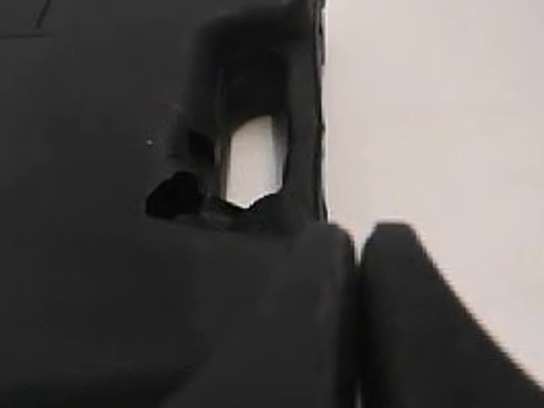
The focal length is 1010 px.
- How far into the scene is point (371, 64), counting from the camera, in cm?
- 47.9 cm
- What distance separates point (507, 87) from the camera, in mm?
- 452 mm
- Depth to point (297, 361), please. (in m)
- 0.086 m
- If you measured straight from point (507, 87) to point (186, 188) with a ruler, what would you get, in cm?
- 17.8 cm
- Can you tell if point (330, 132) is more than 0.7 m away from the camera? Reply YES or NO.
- NO
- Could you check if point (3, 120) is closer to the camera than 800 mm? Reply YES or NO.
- YES
